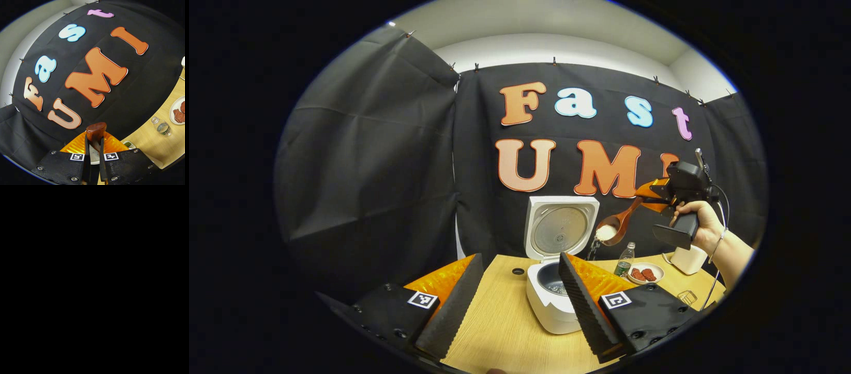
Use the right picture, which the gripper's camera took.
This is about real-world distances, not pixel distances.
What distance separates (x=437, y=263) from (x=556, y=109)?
1.157 m

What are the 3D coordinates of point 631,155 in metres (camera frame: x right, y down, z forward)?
(0.587, -0.198, 0.719)

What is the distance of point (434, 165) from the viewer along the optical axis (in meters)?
0.765

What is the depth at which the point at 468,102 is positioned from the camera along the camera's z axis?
2.885 feet

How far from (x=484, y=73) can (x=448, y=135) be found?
55.8cm

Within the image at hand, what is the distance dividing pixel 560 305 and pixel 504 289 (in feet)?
1.119

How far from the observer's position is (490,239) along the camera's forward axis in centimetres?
98.8

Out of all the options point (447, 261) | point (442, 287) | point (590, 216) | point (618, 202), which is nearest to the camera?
point (442, 287)

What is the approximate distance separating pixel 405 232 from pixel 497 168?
1.971 feet

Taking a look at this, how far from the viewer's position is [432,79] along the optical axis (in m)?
0.628

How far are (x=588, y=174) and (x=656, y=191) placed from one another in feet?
1.792

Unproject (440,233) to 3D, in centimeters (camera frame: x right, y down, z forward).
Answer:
(-43.6, 27.8, 80.3)

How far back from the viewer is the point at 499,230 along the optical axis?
0.965 m

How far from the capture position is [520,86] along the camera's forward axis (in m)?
0.812

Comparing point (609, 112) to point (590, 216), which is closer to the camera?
point (590, 216)

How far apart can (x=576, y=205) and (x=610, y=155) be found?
47.7 cm

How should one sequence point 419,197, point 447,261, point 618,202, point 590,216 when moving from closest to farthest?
1. point 590,216
2. point 419,197
3. point 618,202
4. point 447,261

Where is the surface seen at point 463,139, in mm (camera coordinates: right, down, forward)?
(-337, -327, 903)

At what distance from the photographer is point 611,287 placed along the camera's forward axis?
0.075 meters

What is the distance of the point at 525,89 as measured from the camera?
31.87 inches

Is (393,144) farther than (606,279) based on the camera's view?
Yes

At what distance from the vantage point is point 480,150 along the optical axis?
912 mm

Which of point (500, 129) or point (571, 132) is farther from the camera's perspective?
point (500, 129)
